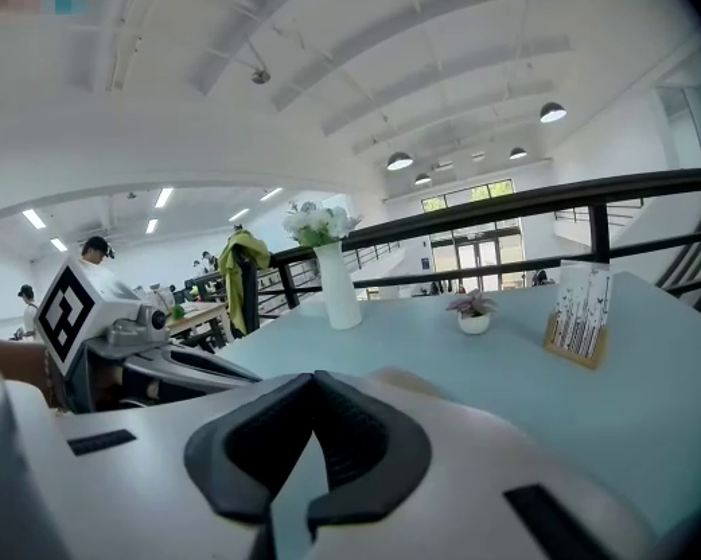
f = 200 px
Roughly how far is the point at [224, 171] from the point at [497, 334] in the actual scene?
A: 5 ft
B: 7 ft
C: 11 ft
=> C
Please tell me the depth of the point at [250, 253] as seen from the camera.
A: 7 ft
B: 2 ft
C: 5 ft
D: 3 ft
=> D
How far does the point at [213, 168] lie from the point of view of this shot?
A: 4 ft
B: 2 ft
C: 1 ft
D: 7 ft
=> D
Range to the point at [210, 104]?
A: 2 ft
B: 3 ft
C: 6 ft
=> C
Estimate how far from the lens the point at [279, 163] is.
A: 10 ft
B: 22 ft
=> A
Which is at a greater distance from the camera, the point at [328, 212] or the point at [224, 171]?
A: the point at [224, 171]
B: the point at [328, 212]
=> A
